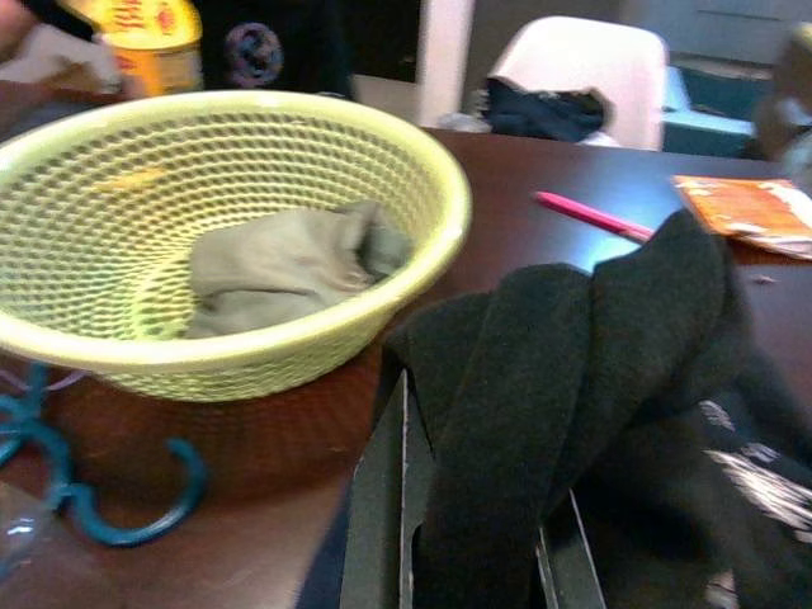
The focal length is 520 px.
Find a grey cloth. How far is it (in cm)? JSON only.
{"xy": [286, 265], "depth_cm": 39.2}
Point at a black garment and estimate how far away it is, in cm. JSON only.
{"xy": [283, 45], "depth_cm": 81.6}
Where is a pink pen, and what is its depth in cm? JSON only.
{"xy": [553, 202], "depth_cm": 52.1}
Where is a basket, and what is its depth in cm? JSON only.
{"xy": [111, 190], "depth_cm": 39.7}
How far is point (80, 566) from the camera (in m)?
0.250
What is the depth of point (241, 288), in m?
0.386
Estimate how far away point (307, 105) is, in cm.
43.4
